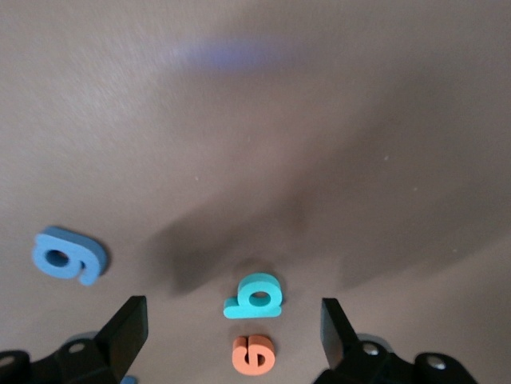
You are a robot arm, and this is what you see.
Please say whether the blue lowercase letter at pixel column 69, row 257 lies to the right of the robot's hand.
No.

